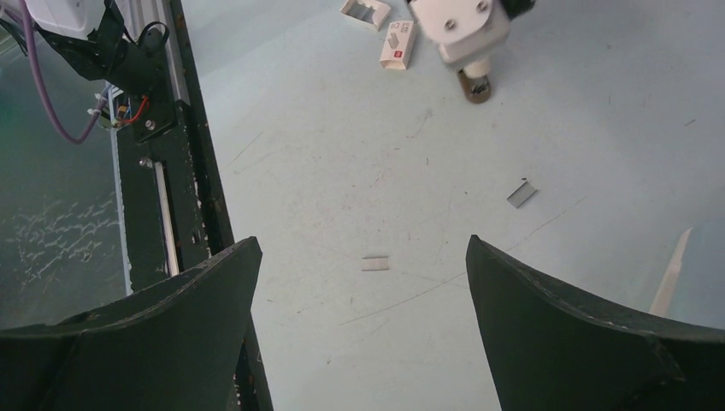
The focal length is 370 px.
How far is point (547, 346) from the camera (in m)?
0.083
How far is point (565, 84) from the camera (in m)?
0.369
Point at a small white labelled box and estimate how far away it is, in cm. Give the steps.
Location: (401, 29)
Endpoints: (392, 69), (405, 21)
Size in the image = sqrt((405 - 392)^2 + (69 - 21)^2) = 50 px
Real size: about 5.7 cm
Distance = focal length * real size / size in the image = 370 * 5.7 / 50 = 42.2 cm
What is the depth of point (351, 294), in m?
0.376
